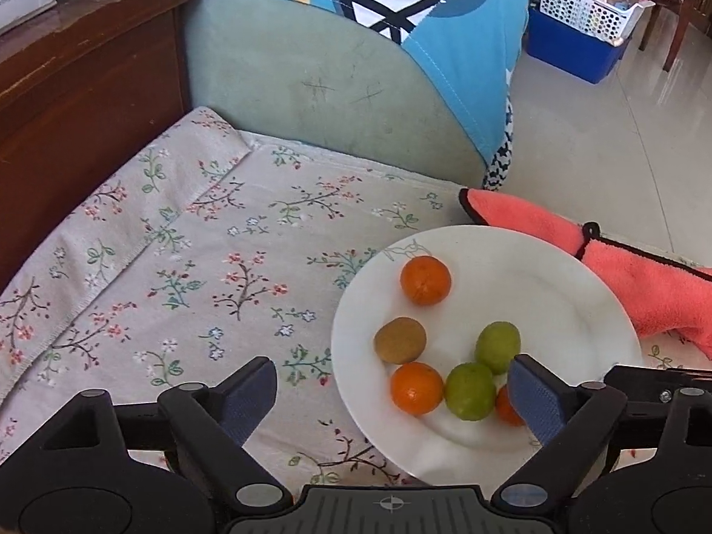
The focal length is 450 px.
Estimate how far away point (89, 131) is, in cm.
28.9
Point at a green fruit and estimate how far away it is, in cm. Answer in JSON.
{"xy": [469, 391], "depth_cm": 23.9}
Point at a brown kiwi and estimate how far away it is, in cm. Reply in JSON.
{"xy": [400, 340], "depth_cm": 26.0}
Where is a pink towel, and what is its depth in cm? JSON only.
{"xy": [665, 284], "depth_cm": 30.3}
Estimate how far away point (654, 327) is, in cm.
29.7
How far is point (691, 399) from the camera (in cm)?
8.7
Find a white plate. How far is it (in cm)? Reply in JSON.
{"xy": [563, 284], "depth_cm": 32.1}
